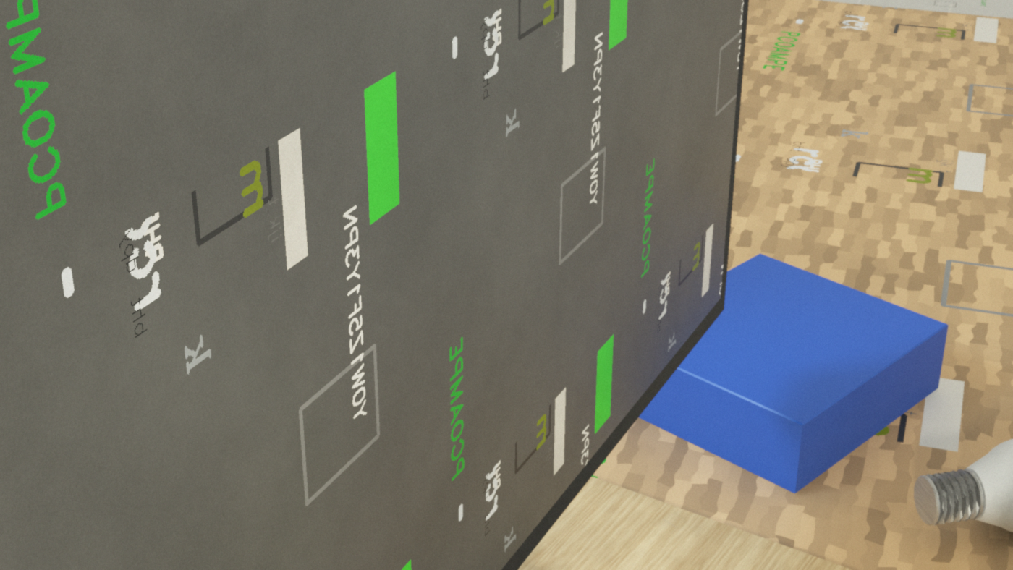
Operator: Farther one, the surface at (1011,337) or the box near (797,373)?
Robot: The surface at (1011,337)
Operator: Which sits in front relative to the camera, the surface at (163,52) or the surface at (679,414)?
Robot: The surface at (163,52)
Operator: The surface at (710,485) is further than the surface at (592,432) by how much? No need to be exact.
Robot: 7 inches
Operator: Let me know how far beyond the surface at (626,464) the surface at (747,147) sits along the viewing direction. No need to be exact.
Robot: 16 inches
